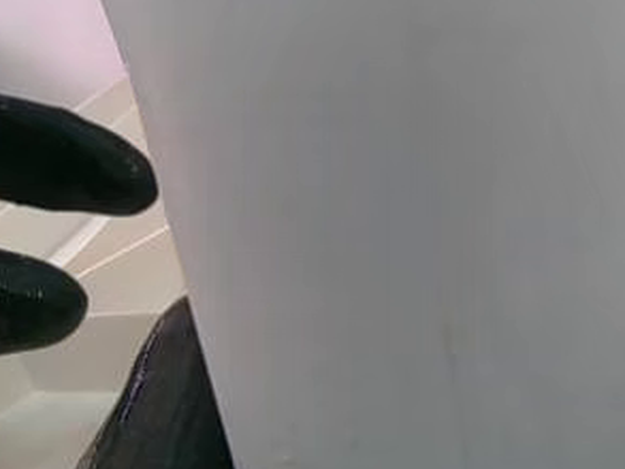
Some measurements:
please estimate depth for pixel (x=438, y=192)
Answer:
Depth: 5.3 cm.
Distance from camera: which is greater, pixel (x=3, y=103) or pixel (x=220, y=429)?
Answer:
Pixel (x=3, y=103) is the farther one.
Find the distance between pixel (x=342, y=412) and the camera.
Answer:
The depth is 5.6 cm.
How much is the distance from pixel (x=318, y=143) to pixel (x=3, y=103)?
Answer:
About 19.6 cm apart.
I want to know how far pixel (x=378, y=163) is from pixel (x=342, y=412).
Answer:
approx 1.6 cm
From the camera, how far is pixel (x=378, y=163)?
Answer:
Roughly 5.3 cm.
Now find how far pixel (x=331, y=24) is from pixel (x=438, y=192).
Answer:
About 1.2 cm.
